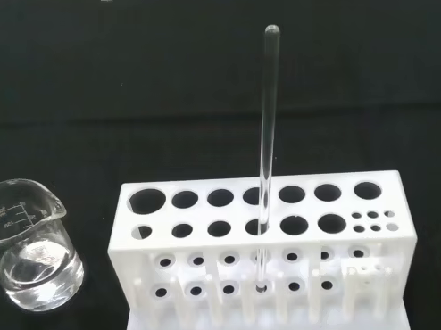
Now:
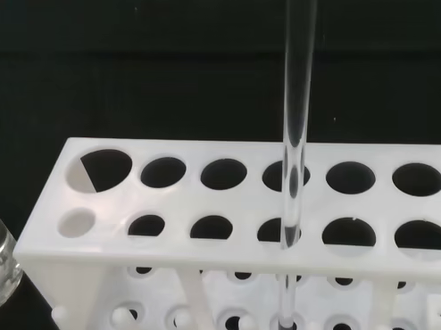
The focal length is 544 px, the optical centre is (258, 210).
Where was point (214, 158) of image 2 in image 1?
[213, 189]
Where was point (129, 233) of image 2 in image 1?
[172, 234]
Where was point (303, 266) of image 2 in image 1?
[272, 242]
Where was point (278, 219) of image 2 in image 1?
[256, 220]
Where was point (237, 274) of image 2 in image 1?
[226, 260]
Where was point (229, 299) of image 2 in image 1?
[224, 275]
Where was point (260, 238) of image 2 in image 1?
[247, 231]
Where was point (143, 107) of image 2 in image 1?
[142, 158]
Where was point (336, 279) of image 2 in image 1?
[288, 256]
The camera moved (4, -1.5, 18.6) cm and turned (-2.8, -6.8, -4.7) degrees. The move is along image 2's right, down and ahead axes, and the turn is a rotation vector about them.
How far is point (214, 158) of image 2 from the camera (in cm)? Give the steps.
Match in image 1: (213, 189)
Lens distortion: small
With the camera's turn undone = (213, 189) rotated by (2.8, 6.8, 4.7) degrees = (281, 161)
Disparity in x = 281 - 214 = 67 px
Pixels from centre = 281 - 258 = 23 px
Depth = (focal length * move right - pixels from centre * move ahead) / disparity = (544 * 4 - 23 * 18.6) / 67 = (2176 - 427.8) / 67 = 1748.2 / 67 = 26.1 cm
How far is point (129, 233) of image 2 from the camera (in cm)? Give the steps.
Match in image 1: (172, 234)
Lens distortion: small
With the camera's turn undone = (172, 234) rotated by (2.8, 6.8, 4.7) degrees = (237, 203)
Disparity in x = 237 - 129 = 108 px
Pixels from centre = 237 - 258 = -21 px
Depth = (focal length * move right - pixels from centre * move ahead) / disparity = (544 * 4 - (-21) * 18.6) / 108 = (2176 - (-390.6)) / 108 = 2566.6 / 108 = 23.8 cm
